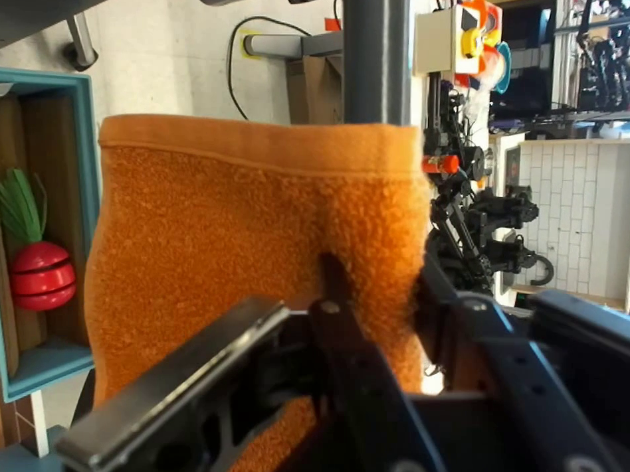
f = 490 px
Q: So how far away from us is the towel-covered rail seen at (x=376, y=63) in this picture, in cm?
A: 14.2 cm, roughly.
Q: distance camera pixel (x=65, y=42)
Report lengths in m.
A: 1.010 m.
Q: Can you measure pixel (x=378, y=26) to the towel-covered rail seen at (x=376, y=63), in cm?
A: Close to 1.0 cm.
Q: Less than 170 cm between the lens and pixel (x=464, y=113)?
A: Yes
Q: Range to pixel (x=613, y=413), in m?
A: Its depth is about 0.109 m.
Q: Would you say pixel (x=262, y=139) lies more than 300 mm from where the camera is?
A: No
